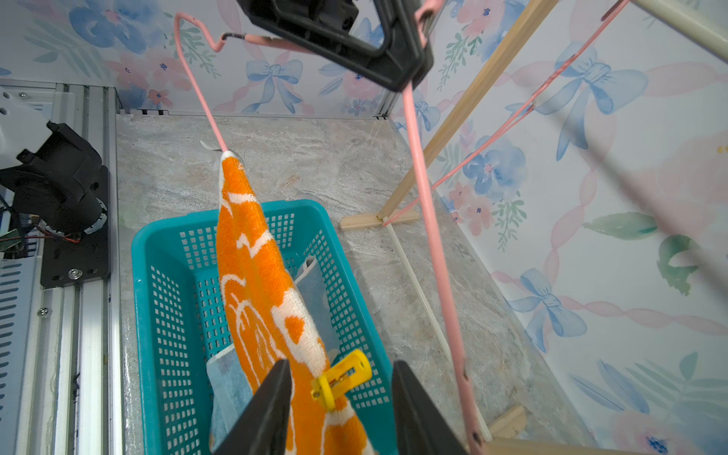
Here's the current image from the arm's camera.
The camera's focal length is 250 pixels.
Question: Fingertips to the yellow clothespin at (357, 362): how far?
Answer: 0.008 metres

Question: Left or right: where is the teal basket at (183, 332) relative to the jaws?
(A) left
(B) right
Answer: (A) left

Question: Range to the teal basket at (183, 332)?
(A) 0.735 metres
(B) 0.350 metres
Answer: (B) 0.350 metres

